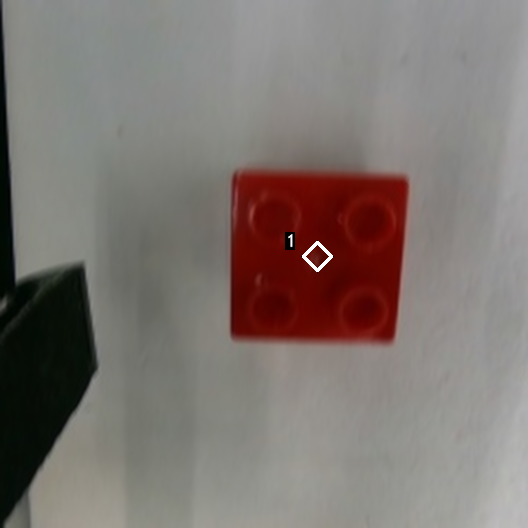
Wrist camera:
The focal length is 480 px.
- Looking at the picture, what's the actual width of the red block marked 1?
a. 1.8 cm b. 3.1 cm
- b.
